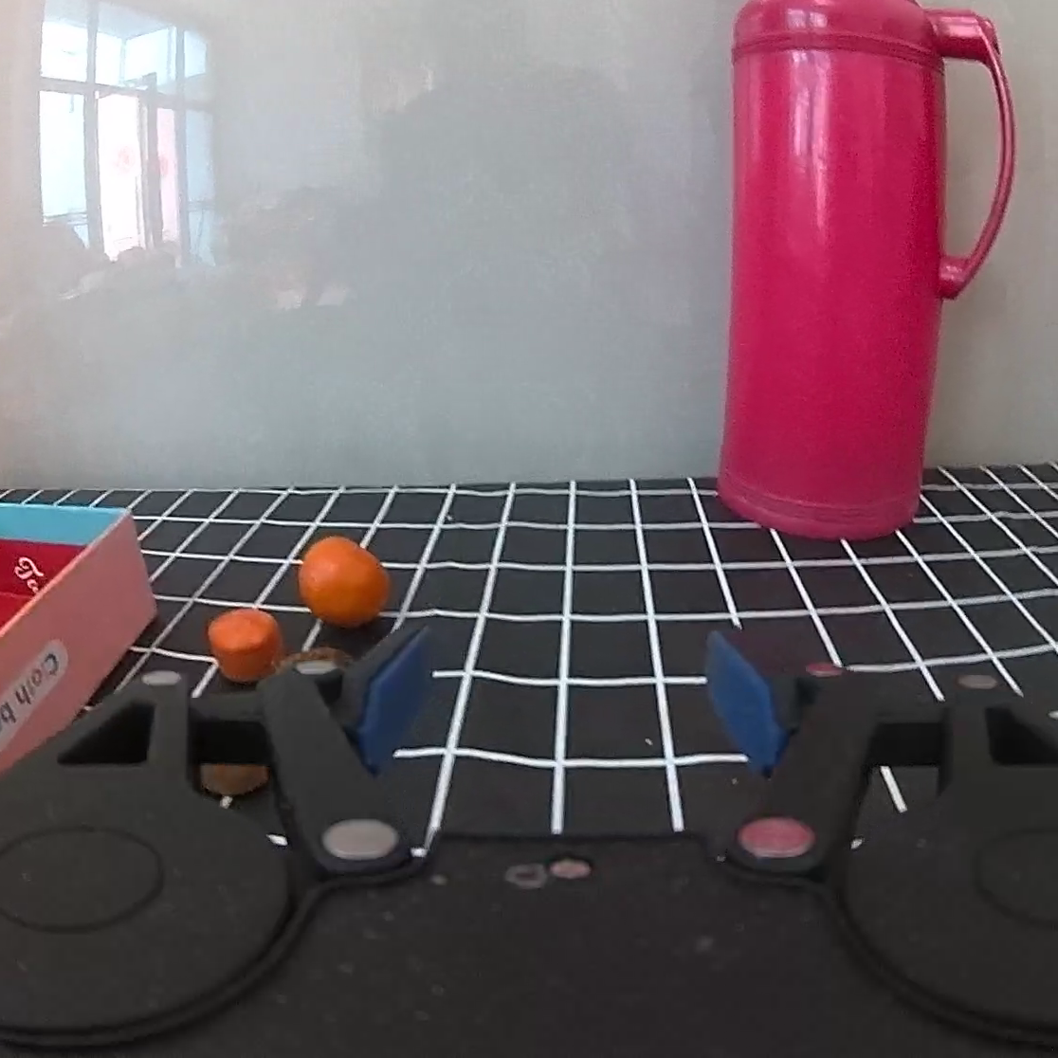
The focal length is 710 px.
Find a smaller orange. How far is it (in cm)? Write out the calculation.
Pixel: (343, 585)
Endpoints: (299, 565), (386, 600)
Size in the image = sqrt((386 - 299)^2 + (600 - 565)^2) = 94 px
Real size ≈ 4.2 cm
Depth = focal length * real size / size in the image = 710 * 4.2 / 94 = 31.7 cm
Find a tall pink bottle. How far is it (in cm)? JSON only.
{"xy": [844, 277], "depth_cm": 34.2}
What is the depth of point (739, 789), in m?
0.22
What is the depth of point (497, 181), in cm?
42.9
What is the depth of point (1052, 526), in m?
0.38
